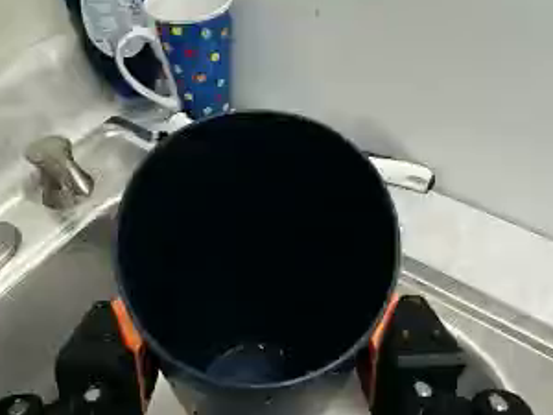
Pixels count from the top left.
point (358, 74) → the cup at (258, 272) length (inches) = 11
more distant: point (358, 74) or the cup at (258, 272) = point (358, 74)
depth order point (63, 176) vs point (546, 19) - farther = point (63, 176)
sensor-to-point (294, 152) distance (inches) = 6
